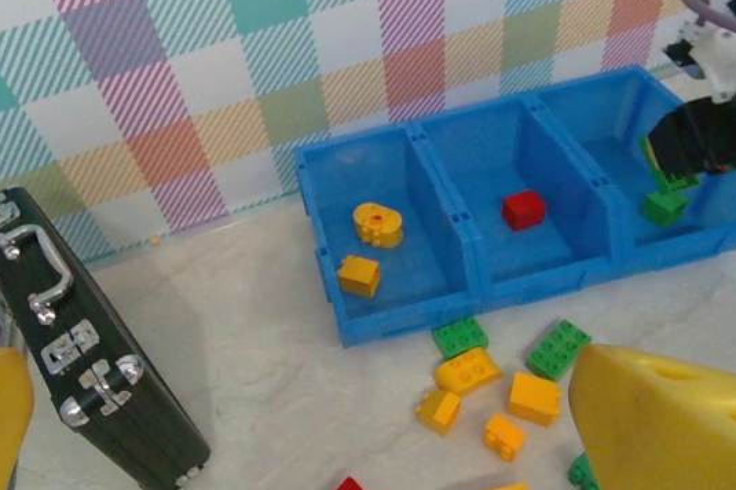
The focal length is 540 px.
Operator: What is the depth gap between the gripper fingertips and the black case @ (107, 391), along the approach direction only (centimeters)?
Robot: 21.1
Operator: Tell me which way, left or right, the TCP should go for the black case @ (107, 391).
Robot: left
